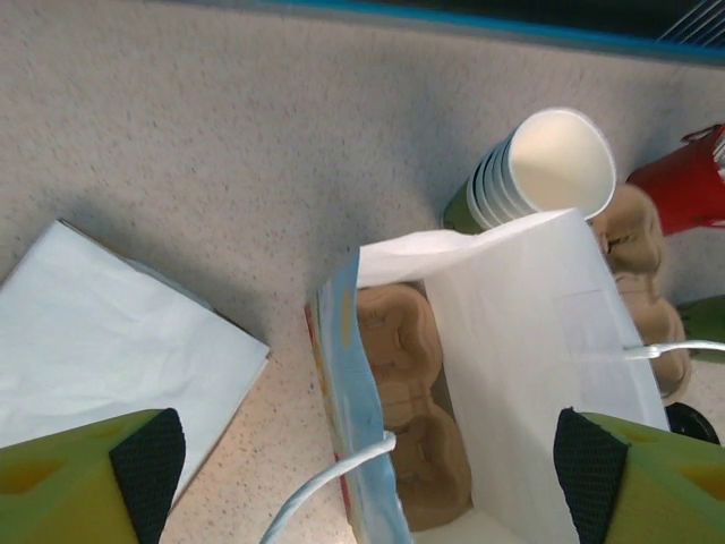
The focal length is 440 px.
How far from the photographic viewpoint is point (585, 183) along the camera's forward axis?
13.58 inches

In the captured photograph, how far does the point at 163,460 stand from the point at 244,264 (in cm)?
36.3

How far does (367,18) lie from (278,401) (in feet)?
1.45

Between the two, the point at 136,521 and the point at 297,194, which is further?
the point at 297,194

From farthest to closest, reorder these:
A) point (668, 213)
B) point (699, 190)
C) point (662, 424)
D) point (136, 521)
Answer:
point (668, 213) → point (699, 190) → point (662, 424) → point (136, 521)

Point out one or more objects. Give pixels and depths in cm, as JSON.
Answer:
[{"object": "bag", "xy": [532, 329], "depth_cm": 27.4}, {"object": "brown cup carrier", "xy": [419, 408], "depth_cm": 40.4}]

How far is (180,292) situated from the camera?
362 mm

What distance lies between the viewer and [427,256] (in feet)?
0.77

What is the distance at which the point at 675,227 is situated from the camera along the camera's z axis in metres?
0.50

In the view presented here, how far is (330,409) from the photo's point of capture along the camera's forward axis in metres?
0.41

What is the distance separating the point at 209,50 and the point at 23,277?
0.956 ft

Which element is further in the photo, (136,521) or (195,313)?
(195,313)

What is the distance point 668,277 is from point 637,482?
570 millimetres

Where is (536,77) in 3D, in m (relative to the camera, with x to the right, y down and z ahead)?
(0.217, -0.241, 0.545)

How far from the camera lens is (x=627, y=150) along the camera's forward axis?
1.809 feet

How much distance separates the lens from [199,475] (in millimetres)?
397

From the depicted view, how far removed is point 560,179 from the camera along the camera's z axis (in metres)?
0.36

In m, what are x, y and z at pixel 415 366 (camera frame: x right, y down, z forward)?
(0.049, 0.088, 0.410)
